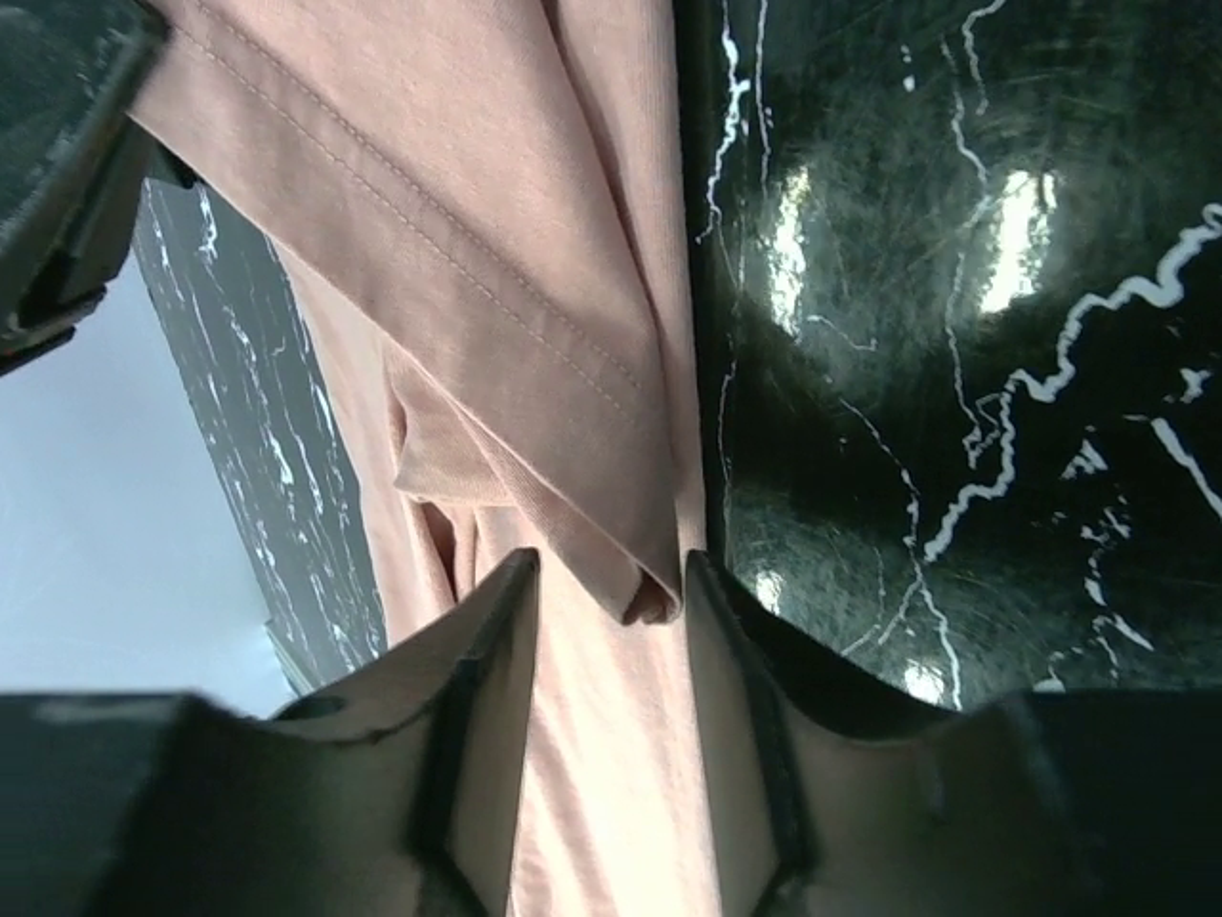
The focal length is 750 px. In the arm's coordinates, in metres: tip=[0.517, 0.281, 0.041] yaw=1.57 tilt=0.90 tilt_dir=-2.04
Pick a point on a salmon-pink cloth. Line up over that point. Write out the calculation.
Salmon-pink cloth: pixel (455, 167)
Spot straight below the gripper: (609, 564)
Offset right in the image ~ -0.040 m
Offset up in the image ~ 0.071 m
Image right, in the arm's axes = (cos(yaw), sin(yaw)) = (cos(1.57), sin(1.57)) = (0.001, 1.000)
Image up, in the arm's axes = (-sin(yaw), cos(yaw)) = (-1.000, 0.001)
Move = offset right * image right + offset up * image up = -0.040 * (0.001, 1.000) + 0.071 * (-1.000, 0.001) = (-0.071, -0.040) m
Target = tip + move = (0.517, 0.281) + (-0.071, -0.040) = (0.446, 0.241) m
Distance to move = sqrt((-0.071)**2 + (-0.040)**2) = 0.081 m
Lined up before moving (within 0.02 m)? 0.081 >= 0.02, so no
